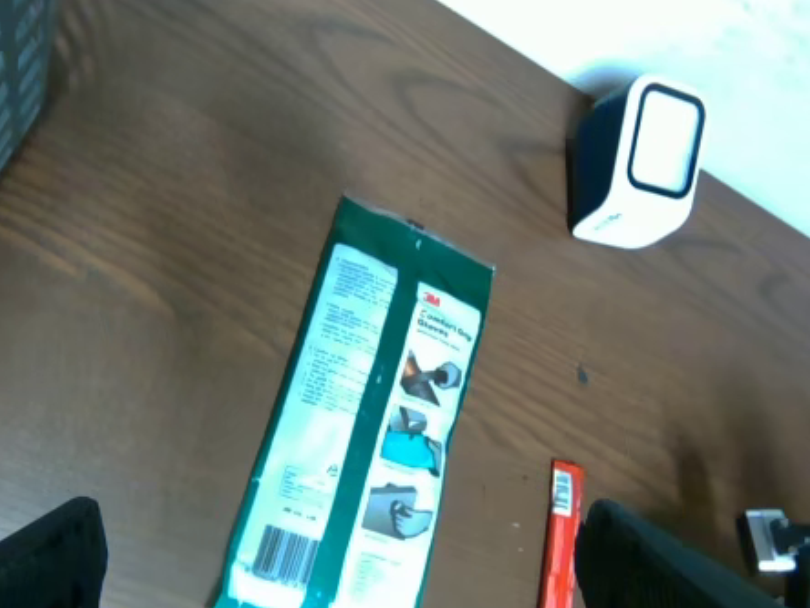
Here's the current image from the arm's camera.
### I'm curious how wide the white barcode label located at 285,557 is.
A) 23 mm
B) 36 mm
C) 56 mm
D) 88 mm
B) 36 mm

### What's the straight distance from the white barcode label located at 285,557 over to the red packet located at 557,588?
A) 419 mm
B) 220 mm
B) 220 mm

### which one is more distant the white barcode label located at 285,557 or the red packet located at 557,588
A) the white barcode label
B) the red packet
B) the red packet

